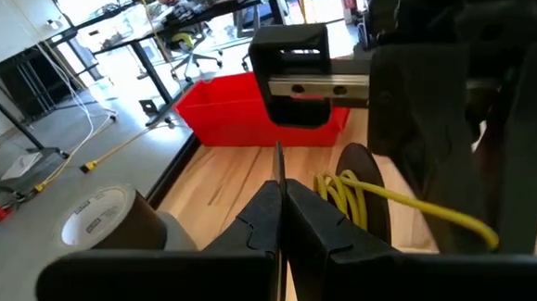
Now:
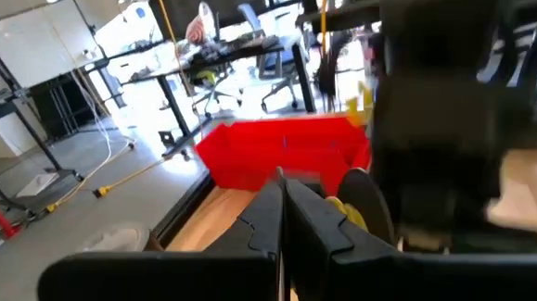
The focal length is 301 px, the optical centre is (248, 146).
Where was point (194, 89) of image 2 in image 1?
[171, 54]
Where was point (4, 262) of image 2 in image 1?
[0, 244]
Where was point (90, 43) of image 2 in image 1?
[53, 11]
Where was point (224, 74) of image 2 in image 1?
[202, 35]
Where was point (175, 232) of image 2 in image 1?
[166, 191]
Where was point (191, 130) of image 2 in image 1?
[173, 96]
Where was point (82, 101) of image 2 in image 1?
[54, 76]
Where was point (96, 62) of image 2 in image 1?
[63, 32]
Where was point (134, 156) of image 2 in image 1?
[118, 129]
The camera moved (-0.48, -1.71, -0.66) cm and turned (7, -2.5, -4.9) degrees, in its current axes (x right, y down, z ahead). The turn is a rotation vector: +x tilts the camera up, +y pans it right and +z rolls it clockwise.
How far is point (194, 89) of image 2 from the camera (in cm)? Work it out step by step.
Same point in image 1: (171, 54)
Lens distortion: small
Corrected for the turn = (171, 54) rotated by (-7, 2.5, 4.9) degrees = (193, 88)
Shift in x = 193 - 194 = -1 px, too small to triangulate
Estimated depth ~ 356.0 cm
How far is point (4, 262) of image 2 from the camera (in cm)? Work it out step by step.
Same point in image 1: (0, 244)
Lens distortion: small
Corrected for the turn = (0, 244) rotated by (-7, 2.5, 4.9) degrees = (2, 260)
Shift in x = 2 - 4 = -2 px, too small to triangulate
Estimated depth ~ 213.8 cm
